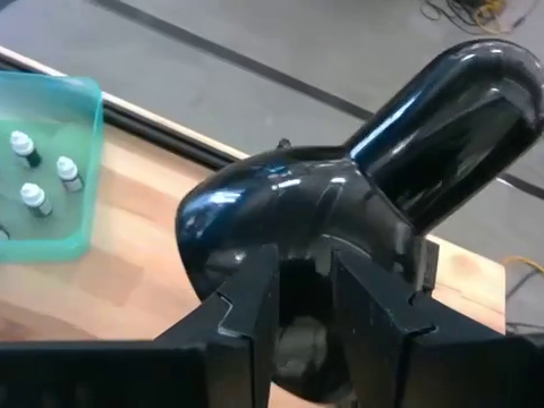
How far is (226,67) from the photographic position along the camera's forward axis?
1.716 metres

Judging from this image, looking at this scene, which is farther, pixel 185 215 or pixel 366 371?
pixel 185 215

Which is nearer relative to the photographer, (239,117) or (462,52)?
(462,52)

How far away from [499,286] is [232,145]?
1.191m

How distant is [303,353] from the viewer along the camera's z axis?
0.533 feet

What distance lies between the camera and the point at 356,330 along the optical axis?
0.088m

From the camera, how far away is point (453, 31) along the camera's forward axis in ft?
7.558

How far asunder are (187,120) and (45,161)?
3.787 feet

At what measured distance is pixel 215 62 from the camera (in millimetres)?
1713

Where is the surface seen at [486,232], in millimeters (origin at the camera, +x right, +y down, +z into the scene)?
(955, 128, 1617)

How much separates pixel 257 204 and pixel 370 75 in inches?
77.81

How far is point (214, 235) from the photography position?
0.150 meters

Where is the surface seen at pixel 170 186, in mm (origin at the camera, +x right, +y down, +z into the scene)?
(-117, -21, 430)

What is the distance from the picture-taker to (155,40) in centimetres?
169.8

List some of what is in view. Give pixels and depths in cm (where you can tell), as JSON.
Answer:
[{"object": "tray", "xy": [65, 237]}, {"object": "black lamp", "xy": [371, 170], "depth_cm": 15.1}]

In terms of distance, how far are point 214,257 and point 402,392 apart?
0.097 meters

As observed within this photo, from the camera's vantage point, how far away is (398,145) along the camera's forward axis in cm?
14.7

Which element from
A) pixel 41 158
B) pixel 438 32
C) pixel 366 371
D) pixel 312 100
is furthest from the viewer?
pixel 438 32
